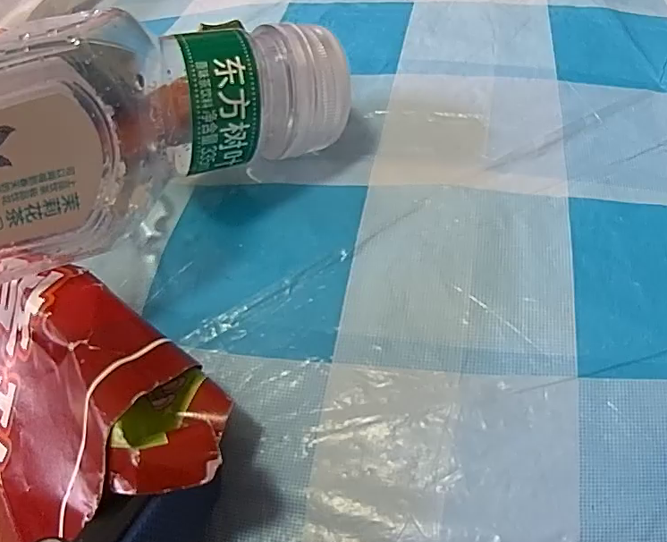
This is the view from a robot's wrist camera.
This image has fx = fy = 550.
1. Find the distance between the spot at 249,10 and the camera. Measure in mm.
Approximately 230 millimetres.
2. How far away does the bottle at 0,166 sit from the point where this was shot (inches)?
That's 4.0 inches.
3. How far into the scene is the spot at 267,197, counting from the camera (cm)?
Around 16.0 centimetres.
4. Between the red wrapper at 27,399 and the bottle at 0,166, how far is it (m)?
The distance is about 0.050 metres.
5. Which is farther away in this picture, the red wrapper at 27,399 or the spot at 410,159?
The spot at 410,159 is further.
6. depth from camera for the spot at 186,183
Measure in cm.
The camera is 16.9 centimetres from the spot at 186,183.
